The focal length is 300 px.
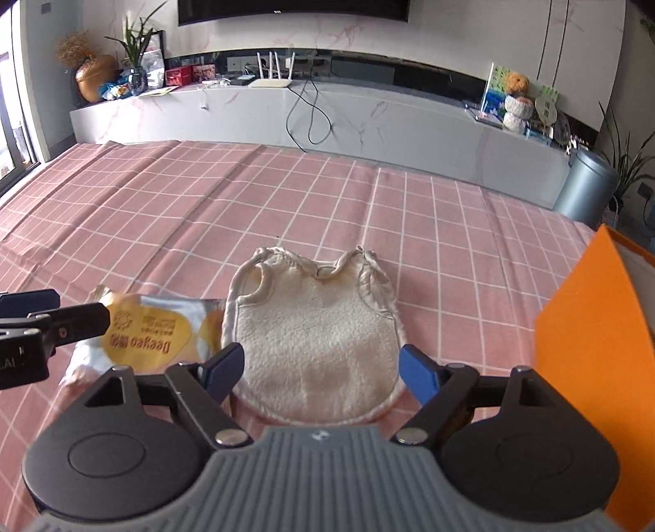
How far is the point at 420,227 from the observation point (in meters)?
0.320

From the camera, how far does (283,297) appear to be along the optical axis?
219mm

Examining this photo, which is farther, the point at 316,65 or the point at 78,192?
the point at 316,65

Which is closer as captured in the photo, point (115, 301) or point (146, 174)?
point (115, 301)

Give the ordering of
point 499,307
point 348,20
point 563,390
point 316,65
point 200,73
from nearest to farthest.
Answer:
point 563,390 < point 499,307 < point 348,20 < point 316,65 < point 200,73

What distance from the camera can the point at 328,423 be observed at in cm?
16.7

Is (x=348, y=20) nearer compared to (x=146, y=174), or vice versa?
(x=146, y=174)

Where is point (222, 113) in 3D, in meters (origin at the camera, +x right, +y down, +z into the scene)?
(-0.504, -0.818, 1.327)

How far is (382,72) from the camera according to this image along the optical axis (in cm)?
126.8

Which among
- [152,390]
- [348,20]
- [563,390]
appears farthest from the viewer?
[348,20]

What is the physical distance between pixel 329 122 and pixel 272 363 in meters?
1.330

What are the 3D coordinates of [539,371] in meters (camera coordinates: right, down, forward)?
(0.176, 0.077, 0.195)

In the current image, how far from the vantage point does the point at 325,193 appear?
35.6 cm

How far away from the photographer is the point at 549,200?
3.948 ft

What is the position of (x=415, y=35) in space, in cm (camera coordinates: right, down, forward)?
(43.5, -114.0, 107.0)

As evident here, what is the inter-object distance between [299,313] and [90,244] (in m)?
0.267

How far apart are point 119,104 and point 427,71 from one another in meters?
1.761

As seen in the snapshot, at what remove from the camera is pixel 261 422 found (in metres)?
0.171

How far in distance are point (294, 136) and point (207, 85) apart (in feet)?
1.897

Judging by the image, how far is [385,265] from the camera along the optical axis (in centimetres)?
27.6

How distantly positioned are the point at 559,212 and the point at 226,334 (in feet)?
5.012

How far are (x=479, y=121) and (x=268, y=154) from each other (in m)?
1.168

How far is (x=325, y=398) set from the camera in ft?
0.568
